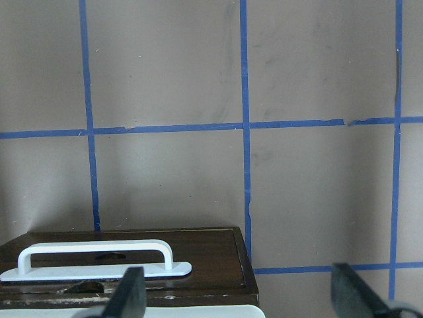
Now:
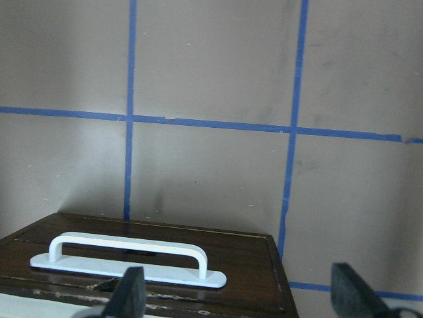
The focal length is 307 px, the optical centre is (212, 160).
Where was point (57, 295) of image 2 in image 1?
[28, 302]
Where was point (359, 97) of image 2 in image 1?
[301, 89]
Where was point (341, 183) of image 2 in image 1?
[296, 169]
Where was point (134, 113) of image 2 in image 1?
[94, 126]
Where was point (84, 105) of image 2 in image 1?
[44, 124]
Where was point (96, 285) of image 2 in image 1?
[66, 289]
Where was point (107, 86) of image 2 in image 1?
[65, 103]
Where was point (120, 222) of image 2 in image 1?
[91, 233]
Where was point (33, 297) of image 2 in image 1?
[4, 308]
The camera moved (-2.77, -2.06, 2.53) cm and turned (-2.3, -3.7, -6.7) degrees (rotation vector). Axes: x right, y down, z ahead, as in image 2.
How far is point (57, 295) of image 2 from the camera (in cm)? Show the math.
Match in image 1: (28, 302)
Lens distortion: small
Corrected for the turn = (28, 302) rotated by (2.3, 3.7, 6.7) degrees = (43, 263)
Shift in y = 263 - 295 = -32 px
Pixels from centre = 263 - 160 = 103 px
Depth = (focal length * move down - pixels from centre * move ahead) / shift = (307 * (-2.06) - 103 * 2.53) / (-32) = (-632.42 - 260.59) / (-32) = -893.01 / (-32) = 27.9 cm
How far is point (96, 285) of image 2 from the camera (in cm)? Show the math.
Match in image 1: (66, 289)
Lens distortion: small
Corrected for the turn = (66, 289) rotated by (2.3, 3.7, 6.7) degrees = (79, 255)
Shift in y = 255 - 285 = -30 px
Pixels from centre = 255 - 160 = 95 px
Depth = (focal length * move down - pixels from centre * move ahead) / shift = (307 * (-2.06) - 95 * 2.53) / (-30) = (-632.42 - 240.35) / (-30) = -872.77 / (-30) = 29.1 cm
